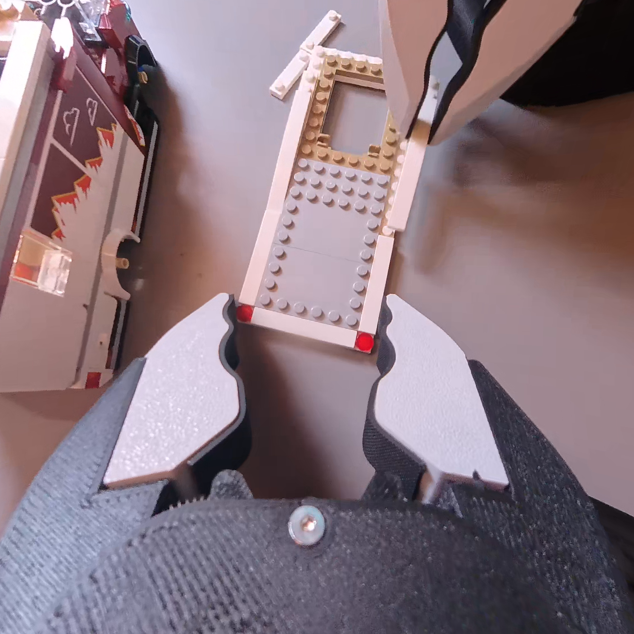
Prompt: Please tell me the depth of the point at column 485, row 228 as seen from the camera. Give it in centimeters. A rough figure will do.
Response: About 16 cm

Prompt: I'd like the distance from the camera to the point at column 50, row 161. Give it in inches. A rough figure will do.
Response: About 4 in

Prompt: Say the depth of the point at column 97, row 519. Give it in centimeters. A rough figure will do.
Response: About 5 cm

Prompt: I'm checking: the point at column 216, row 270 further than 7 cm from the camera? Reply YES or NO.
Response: YES

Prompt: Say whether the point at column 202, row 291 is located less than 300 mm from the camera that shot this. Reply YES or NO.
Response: YES

